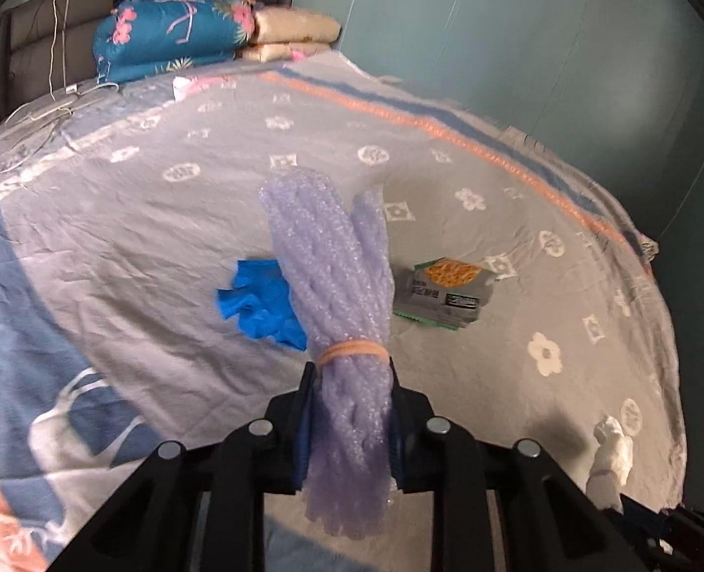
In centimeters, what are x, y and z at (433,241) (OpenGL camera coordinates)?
(8.7, 4.7, -31.1)

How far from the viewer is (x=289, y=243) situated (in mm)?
94

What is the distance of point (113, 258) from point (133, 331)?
8.4cm

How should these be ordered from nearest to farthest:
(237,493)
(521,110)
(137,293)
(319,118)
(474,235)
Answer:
(237,493) → (137,293) → (474,235) → (319,118) → (521,110)

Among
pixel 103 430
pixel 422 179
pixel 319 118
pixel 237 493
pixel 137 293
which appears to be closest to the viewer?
pixel 237 493

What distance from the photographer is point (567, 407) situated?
0.671ft

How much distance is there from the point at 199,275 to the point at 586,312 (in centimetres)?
42.1

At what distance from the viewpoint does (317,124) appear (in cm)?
44.1

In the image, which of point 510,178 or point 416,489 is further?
point 510,178

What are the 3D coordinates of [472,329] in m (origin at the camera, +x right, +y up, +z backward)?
(0.103, -0.036, -0.243)

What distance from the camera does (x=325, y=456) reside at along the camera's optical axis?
0.264ft

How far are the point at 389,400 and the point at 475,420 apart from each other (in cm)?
13.7

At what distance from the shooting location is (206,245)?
23.7cm

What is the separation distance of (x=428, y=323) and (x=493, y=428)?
97mm

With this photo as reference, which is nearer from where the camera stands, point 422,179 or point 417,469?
point 417,469

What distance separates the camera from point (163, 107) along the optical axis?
451 millimetres

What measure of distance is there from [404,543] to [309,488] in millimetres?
100

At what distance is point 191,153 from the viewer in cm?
33.8

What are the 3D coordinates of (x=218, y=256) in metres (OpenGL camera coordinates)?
(-0.110, 0.025, -0.233)

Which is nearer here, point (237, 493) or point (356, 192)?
point (237, 493)

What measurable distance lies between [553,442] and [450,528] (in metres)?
0.218

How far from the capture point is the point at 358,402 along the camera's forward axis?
0.084m

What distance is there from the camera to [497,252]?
32.3 cm
